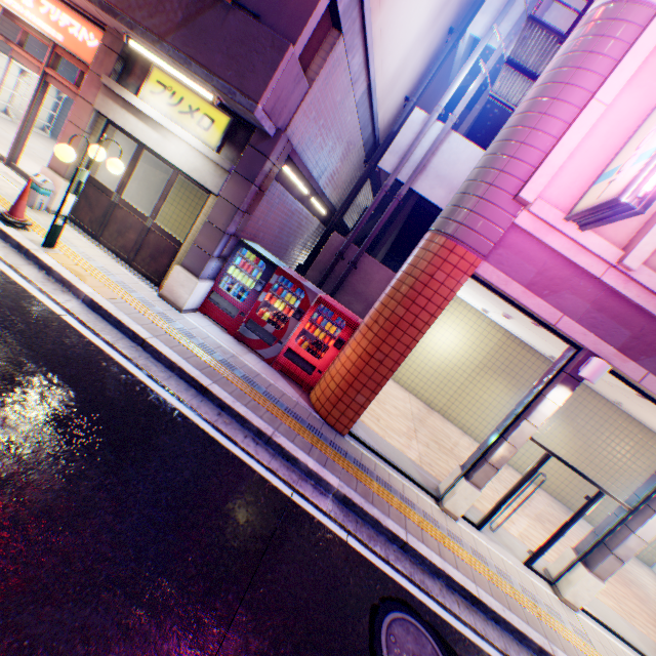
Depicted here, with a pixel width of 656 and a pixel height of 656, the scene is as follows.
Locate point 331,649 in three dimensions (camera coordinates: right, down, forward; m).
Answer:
(0.04, 3.30, 3.37)

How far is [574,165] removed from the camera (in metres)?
5.66

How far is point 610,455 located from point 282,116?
16534 mm

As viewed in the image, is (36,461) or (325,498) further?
(325,498)

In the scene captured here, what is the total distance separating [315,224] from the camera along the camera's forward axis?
12258 millimetres

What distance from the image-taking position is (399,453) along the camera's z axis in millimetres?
8008

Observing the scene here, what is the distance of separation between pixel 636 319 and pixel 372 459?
5486 millimetres

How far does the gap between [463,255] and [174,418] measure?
5.65 metres

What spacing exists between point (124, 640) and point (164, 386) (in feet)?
10.8

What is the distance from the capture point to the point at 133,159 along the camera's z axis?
7.39 m

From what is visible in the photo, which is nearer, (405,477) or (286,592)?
(286,592)

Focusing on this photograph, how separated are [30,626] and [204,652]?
130 centimetres

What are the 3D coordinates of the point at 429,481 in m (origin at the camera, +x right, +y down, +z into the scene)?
(2.40, 3.60, 7.71)

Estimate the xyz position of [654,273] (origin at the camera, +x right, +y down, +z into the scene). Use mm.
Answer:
(5463, -918, 5488)

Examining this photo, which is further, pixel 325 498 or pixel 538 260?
pixel 538 260

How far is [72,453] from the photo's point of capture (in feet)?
11.4

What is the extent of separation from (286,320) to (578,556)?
25.9 feet

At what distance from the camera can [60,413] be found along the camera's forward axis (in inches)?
150

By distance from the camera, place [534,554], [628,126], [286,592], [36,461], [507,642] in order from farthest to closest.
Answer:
[534,554], [628,126], [507,642], [286,592], [36,461]

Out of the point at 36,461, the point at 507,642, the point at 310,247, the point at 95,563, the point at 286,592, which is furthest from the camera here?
the point at 310,247

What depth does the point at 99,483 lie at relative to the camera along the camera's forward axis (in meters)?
3.40

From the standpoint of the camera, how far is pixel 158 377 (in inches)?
211

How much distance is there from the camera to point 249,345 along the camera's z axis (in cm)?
782
